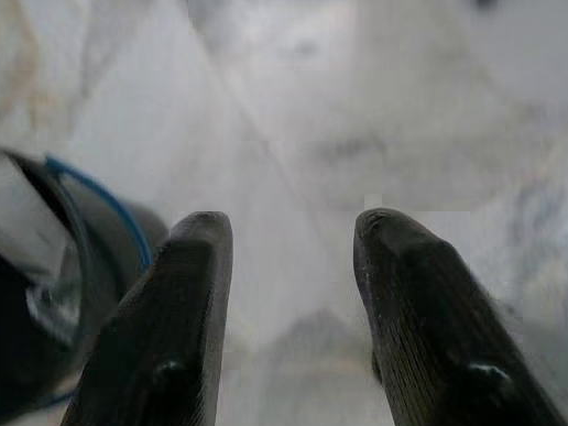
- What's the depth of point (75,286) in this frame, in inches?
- About 26.5 inches.
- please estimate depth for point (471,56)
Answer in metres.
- About 0.616 metres.
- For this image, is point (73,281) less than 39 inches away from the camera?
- Yes.
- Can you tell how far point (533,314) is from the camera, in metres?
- About 0.587 metres.
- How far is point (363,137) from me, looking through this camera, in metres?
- About 0.639 metres.
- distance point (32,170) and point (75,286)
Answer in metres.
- About 0.262 metres.
